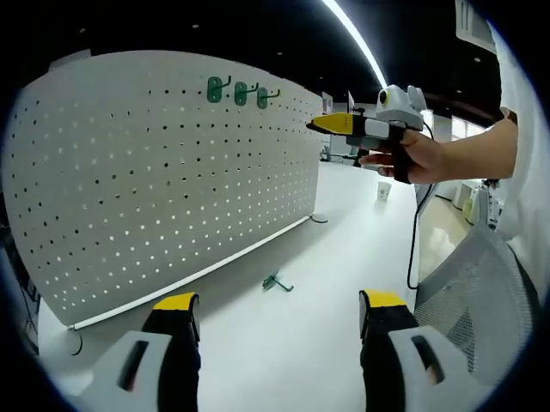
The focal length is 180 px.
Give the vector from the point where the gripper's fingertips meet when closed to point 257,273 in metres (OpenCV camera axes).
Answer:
(-0.036, 0.069, 0.202)

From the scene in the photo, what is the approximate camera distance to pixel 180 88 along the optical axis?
18.1 centimetres

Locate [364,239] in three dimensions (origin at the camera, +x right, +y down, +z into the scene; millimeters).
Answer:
(233, 80, 445)

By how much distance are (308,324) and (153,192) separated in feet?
0.933

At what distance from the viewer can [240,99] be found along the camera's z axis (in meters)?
0.262

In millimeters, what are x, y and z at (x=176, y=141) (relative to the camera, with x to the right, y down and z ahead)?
(-139, -95, 209)

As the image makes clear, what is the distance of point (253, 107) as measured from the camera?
289mm

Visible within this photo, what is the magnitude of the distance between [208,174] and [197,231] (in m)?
0.094

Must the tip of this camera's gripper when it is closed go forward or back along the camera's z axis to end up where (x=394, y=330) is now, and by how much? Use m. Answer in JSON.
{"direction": "back", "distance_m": 0.069}

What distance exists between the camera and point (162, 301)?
8.0cm

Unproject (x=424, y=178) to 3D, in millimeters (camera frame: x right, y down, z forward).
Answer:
(232, -49, 214)

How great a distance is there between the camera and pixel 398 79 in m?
2.761

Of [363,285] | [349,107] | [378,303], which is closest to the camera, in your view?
[378,303]

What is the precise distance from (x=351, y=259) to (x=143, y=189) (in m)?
0.408

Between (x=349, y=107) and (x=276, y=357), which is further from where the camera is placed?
(x=349, y=107)

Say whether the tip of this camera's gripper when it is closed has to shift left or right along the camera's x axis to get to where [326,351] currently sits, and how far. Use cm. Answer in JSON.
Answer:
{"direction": "right", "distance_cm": 6.5}

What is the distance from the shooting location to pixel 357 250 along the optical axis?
0.402 m

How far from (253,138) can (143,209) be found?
0.221 meters

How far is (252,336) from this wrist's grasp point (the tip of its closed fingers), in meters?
0.146

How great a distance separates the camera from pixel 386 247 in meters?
0.407

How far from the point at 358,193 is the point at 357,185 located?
170mm

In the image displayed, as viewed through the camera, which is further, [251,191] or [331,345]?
[251,191]

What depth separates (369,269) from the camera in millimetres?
334

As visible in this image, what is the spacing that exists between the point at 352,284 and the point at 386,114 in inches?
11.78

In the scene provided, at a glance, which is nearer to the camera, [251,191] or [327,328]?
[327,328]

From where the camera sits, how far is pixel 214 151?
261mm

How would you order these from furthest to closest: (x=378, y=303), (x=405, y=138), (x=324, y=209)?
(x=324, y=209) > (x=405, y=138) > (x=378, y=303)
